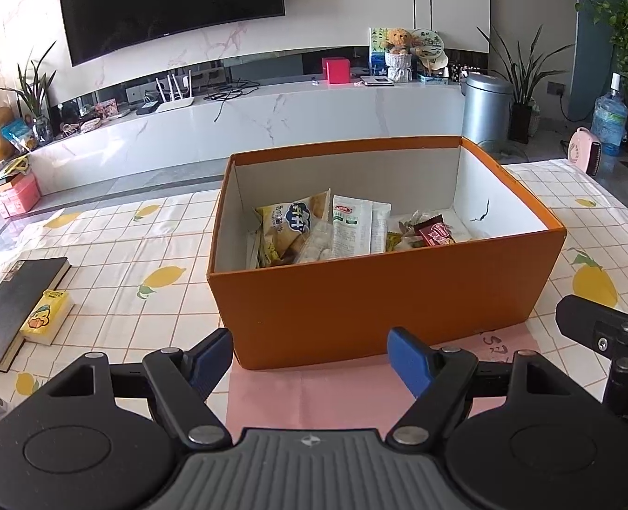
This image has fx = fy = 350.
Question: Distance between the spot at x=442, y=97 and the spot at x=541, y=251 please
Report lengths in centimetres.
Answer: They're about 162.7 centimetres apart.

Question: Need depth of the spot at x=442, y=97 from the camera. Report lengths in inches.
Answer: It's roughly 62.1 inches from the lens.

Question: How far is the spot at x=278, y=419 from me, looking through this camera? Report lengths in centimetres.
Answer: 25.7 centimetres.

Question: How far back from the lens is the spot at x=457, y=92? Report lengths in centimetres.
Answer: It's roughly 156.3 centimetres from the lens.

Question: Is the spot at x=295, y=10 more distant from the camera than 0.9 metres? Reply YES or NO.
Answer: YES

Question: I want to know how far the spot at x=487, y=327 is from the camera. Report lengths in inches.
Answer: That's 11.8 inches.

